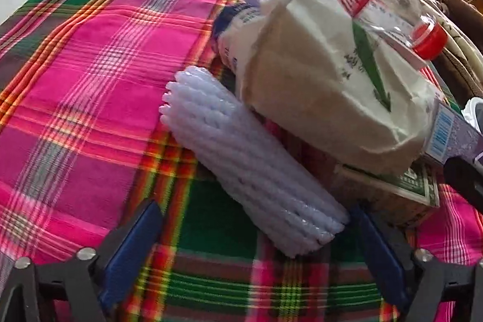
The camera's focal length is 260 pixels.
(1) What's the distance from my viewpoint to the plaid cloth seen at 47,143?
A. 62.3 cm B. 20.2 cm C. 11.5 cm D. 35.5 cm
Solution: C.
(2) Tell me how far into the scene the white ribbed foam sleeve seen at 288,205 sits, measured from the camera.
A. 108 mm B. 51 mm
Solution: A.
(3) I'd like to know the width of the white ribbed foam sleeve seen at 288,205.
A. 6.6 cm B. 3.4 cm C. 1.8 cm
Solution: B.
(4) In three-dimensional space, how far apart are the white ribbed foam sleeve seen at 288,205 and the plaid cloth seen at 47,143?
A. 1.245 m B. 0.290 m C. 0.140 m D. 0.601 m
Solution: C.
